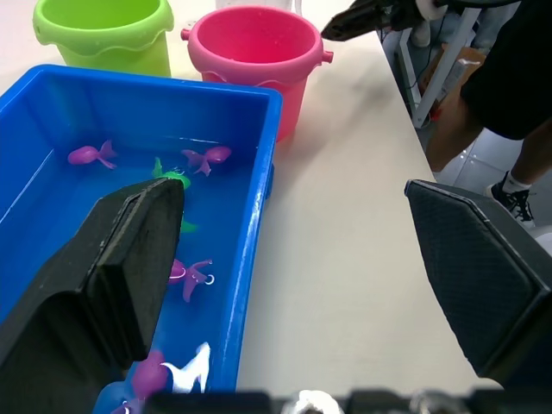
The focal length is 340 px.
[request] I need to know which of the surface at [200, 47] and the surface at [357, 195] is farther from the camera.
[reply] The surface at [357, 195].
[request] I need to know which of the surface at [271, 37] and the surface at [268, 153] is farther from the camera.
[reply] The surface at [271, 37].
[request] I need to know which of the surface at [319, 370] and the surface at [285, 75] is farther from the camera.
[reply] The surface at [285, 75].
